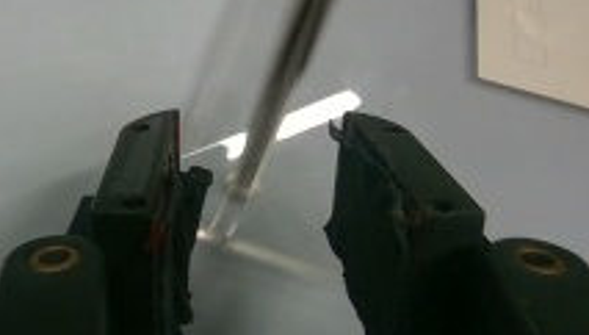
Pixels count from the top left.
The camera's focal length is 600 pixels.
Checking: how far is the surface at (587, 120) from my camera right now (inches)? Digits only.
6.8
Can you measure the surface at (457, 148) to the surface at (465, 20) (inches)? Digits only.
1.8
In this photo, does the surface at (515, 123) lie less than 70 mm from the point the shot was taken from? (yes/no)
No
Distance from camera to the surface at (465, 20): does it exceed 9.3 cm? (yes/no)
Yes
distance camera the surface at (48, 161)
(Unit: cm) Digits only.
12.6
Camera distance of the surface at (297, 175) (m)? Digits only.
0.140
